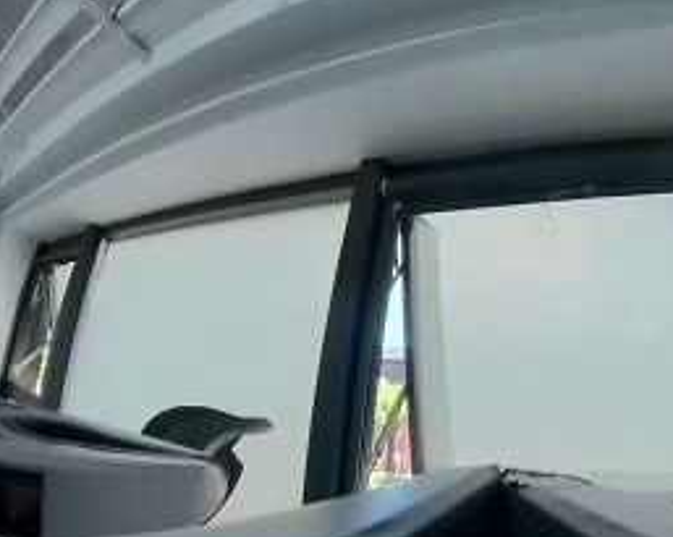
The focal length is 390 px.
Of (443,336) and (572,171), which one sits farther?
(443,336)

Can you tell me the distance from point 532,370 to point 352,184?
0.702 m

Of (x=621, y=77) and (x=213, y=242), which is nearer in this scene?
(x=621, y=77)

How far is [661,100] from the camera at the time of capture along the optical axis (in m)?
0.577

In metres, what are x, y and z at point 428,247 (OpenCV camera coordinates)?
(0.237, -0.056, 1.035)

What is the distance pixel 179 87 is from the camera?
4.172 ft

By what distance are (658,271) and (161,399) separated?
1.774 m

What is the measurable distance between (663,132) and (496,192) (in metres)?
0.424

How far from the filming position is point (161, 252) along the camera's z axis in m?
1.763

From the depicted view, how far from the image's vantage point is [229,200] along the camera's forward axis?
1.450m

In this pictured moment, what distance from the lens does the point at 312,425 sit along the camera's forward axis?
2.799ft

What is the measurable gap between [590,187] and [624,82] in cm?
23.4

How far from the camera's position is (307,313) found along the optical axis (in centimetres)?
120.6

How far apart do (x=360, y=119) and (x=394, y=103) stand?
0.104 m

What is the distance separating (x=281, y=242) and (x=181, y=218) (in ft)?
1.760

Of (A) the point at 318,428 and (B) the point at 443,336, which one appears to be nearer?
(A) the point at 318,428

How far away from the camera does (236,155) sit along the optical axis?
3.912ft

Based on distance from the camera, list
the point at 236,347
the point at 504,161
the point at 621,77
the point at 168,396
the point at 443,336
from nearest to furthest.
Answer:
the point at 621,77
the point at 504,161
the point at 443,336
the point at 236,347
the point at 168,396

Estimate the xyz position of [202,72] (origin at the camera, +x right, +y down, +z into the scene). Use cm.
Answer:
(-42.8, -57.2, 118.7)

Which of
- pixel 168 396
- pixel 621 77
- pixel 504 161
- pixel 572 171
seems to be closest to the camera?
pixel 621 77

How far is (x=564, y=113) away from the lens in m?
0.714

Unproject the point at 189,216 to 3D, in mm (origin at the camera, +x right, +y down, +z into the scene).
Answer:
(-565, -195, 1593)

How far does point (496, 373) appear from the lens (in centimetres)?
91.0
